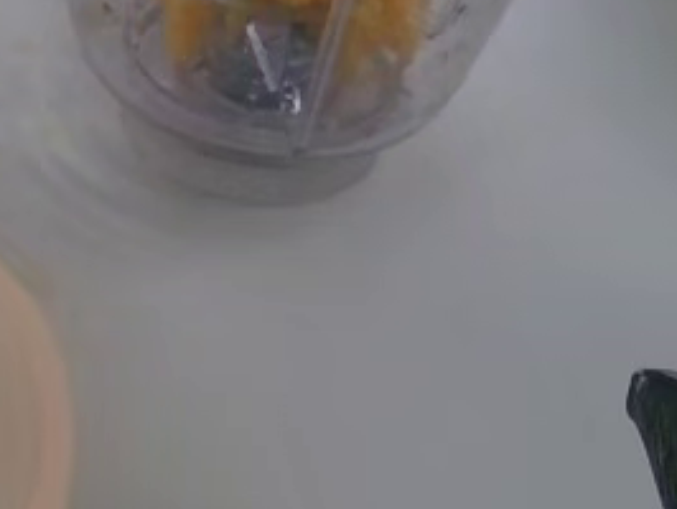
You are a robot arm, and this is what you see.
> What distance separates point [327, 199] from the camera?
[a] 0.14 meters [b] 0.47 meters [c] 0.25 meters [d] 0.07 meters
[c]
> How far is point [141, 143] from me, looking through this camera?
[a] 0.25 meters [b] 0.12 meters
[a]
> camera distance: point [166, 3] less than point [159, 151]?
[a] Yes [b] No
[a]
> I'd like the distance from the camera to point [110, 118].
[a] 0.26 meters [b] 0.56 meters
[a]
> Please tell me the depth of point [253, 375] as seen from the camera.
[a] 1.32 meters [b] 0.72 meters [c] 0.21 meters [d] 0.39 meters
[c]
